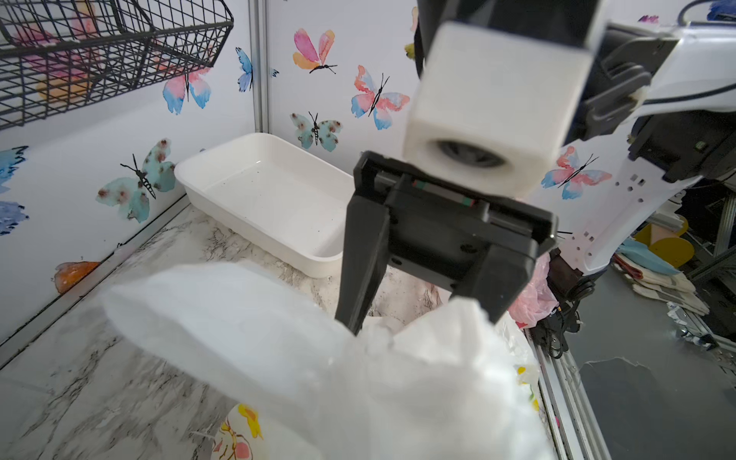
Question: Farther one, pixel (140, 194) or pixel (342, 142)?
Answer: Pixel (342, 142).

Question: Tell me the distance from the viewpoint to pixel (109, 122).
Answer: Around 36.6 centimeters.

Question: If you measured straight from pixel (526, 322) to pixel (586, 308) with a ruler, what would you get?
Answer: Around 28.2 centimeters.

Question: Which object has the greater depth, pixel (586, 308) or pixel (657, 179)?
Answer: Pixel (586, 308).

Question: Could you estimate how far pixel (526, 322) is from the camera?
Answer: Around 45.8 centimeters.

